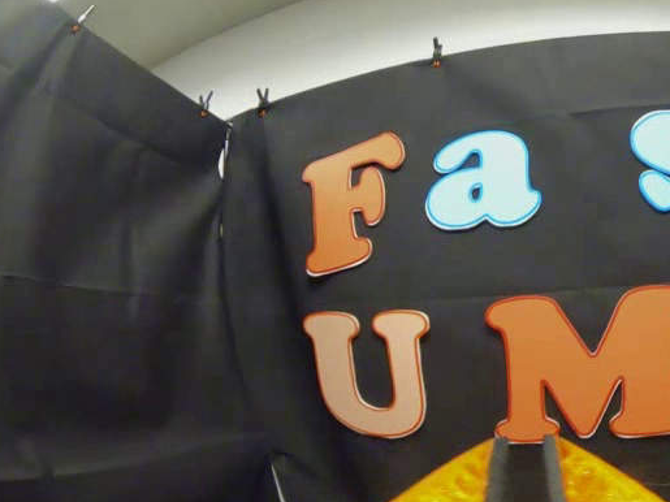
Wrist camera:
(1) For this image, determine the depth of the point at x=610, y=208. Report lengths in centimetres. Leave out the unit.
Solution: 58.5
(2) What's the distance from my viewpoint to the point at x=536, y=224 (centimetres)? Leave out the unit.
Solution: 67.9
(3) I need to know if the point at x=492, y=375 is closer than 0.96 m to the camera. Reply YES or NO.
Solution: YES
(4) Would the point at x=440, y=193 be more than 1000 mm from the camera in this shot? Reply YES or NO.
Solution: NO
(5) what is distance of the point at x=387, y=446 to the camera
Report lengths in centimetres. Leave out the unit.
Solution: 82.7
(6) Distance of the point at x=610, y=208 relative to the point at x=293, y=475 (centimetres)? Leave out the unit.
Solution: 109.8
